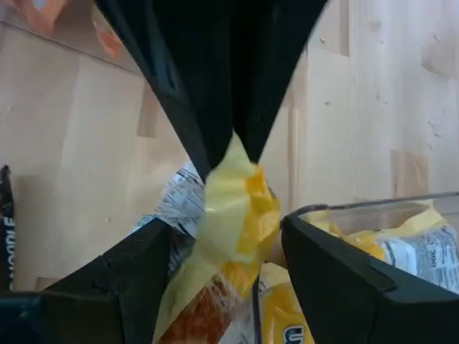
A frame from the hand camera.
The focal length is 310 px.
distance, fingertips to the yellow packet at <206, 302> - 27 mm
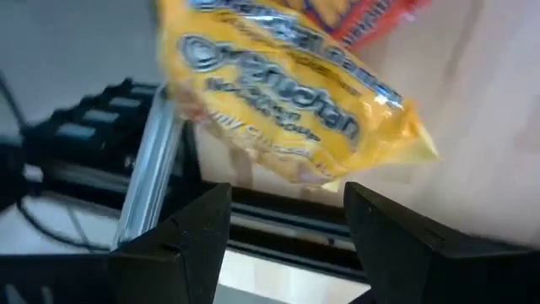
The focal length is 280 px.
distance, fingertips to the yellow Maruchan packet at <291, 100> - 47 mm
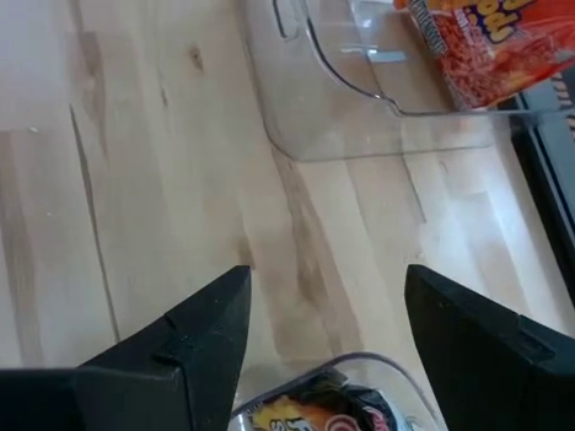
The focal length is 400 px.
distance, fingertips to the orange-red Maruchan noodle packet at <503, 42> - 291 mm
